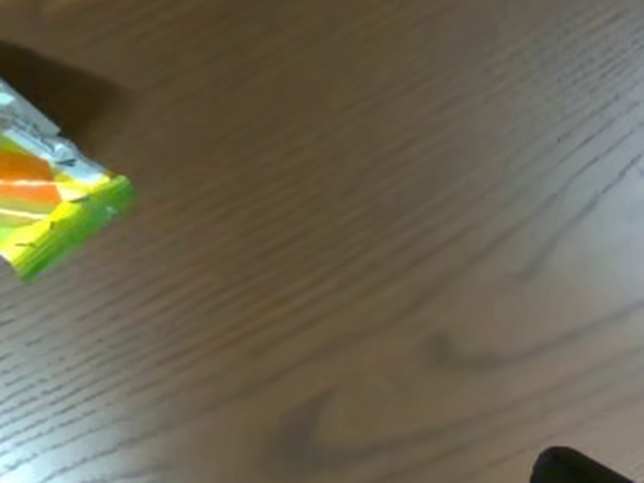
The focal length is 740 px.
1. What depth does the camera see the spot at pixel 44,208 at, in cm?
21.4 centimetres
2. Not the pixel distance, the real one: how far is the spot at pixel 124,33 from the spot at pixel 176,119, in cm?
3.5 centimetres
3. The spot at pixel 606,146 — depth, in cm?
34.7 centimetres
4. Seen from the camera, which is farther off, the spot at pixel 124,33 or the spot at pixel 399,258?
The spot at pixel 399,258
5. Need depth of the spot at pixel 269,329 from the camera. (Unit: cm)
29.5 centimetres
